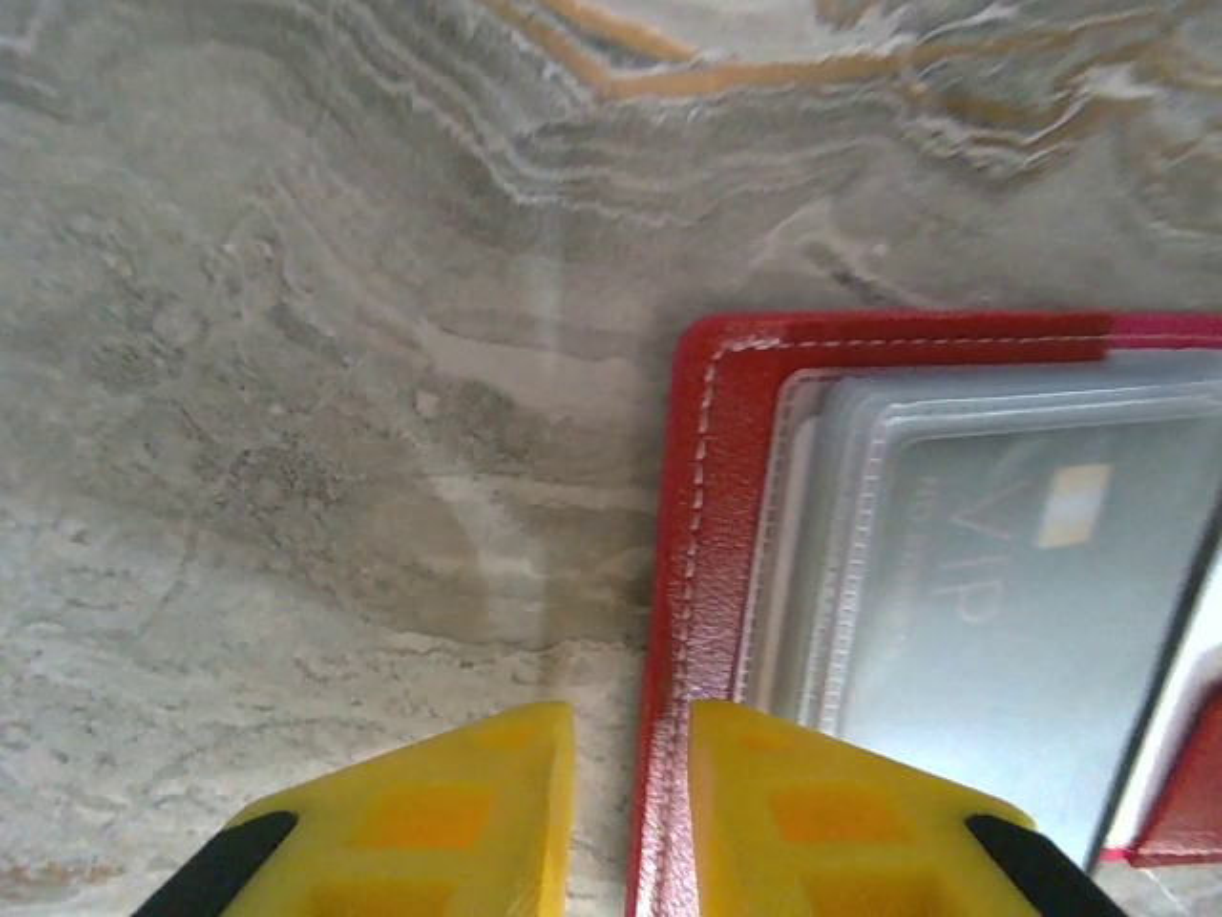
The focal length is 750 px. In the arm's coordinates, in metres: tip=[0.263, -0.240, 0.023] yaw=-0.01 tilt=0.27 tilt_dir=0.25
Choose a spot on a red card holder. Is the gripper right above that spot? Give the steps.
Red card holder: at (736, 362)
Where the gripper would land: (613, 696)
Error right in the picture ≈ 0.015 m
Error up in the picture ≈ 0.046 m
Picture right, in the arm's axes = (cos(yaw), sin(yaw)) = (cos(-0.01), sin(-0.01)) = (1.000, -0.010)
Picture up, in the arm's axes = (-sin(yaw), cos(yaw)) = (0.010, 1.000)
Move = error right × picture right + error up × picture up = 0.015 × (1.000, -0.010) + 0.046 × (0.010, 1.000) = (0.015, 0.046) m
Target = tip + move = (0.263, -0.240) + (0.015, 0.046) = (0.278, -0.194) m
Length of the move = √(0.015² + 0.046²) = 0.048 m
Lined up (within 0.02 m)? 0.048 ≥ 0.02, so no
